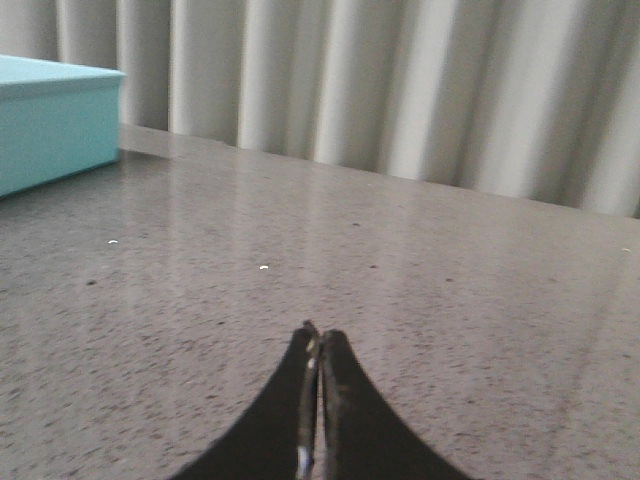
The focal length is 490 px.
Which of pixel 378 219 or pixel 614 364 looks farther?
pixel 378 219

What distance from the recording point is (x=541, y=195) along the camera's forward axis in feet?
2.050

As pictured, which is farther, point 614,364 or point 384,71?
point 384,71

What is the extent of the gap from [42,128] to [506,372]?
44.2 centimetres

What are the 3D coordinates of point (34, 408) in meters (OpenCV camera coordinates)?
(-0.128, 0.079, 0.219)

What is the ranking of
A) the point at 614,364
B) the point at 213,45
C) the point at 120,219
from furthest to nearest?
the point at 213,45 > the point at 120,219 > the point at 614,364

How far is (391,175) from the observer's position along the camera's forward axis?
0.684m

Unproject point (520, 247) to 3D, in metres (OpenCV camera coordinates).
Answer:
(0.184, 0.017, 0.462)

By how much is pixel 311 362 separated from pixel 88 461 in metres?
0.154

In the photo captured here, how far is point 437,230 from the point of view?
0.479 meters

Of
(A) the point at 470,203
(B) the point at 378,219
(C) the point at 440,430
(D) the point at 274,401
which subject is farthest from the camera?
(A) the point at 470,203

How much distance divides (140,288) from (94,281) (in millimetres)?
31

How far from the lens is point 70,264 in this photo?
34.2 centimetres

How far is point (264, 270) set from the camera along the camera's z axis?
14.31 inches

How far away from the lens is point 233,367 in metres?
0.259

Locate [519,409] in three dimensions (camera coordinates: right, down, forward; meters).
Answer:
(0.100, 0.092, 0.253)

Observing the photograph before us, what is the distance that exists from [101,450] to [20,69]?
55.2cm

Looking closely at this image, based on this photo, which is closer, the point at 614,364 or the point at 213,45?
the point at 614,364

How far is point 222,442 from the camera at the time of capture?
69mm

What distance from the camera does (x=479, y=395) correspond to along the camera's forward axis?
259 millimetres

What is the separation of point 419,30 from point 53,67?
17.30 inches

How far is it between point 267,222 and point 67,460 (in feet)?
0.917

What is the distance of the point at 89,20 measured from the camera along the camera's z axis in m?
0.760
